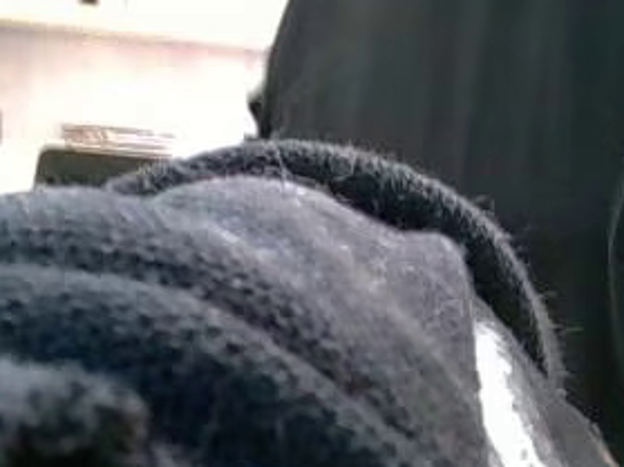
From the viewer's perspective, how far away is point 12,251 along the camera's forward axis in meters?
0.074

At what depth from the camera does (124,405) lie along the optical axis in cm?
7.1

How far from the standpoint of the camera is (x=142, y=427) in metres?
0.072

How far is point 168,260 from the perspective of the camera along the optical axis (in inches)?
2.73
